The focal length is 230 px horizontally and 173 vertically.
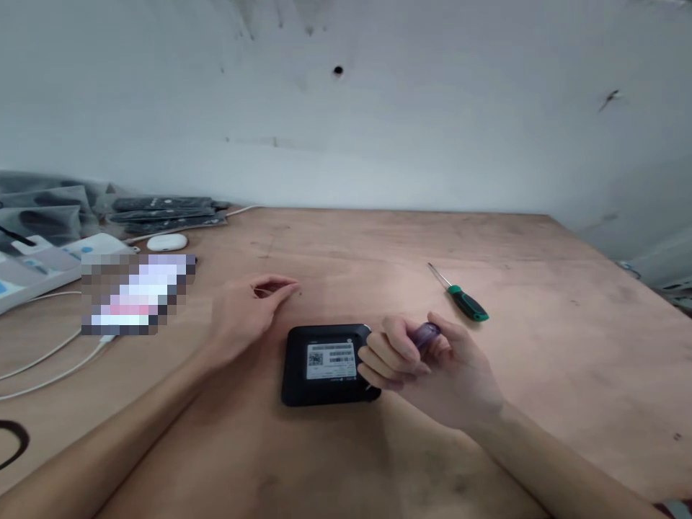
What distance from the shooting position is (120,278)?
0.342 meters

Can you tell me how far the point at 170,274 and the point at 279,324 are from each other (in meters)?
0.224

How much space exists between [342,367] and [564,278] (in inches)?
18.90

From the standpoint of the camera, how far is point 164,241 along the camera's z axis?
412 millimetres

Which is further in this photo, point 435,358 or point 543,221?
point 543,221

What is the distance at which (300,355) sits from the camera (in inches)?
10.77

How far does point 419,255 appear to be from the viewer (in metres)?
0.448

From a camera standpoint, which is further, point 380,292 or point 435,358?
point 380,292

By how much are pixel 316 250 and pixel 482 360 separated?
0.330 metres

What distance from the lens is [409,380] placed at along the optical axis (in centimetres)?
20.4

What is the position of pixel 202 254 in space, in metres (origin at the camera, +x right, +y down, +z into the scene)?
(-0.259, -0.011, 0.415)

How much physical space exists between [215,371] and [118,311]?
241mm

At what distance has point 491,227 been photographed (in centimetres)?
54.9

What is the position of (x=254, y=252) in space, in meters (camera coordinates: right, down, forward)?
(-0.170, -0.016, 0.424)

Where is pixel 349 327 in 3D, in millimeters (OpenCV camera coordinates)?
(5, 123, 308)

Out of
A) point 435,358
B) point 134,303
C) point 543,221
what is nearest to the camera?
point 435,358

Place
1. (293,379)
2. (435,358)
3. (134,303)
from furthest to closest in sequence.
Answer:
(134,303), (293,379), (435,358)

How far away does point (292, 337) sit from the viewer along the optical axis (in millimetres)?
292

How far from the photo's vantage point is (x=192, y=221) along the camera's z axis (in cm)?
44.8

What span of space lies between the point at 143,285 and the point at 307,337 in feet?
0.932

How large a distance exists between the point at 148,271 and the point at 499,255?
645 millimetres

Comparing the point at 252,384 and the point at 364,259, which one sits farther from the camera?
the point at 364,259

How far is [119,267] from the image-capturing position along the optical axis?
13.45 inches
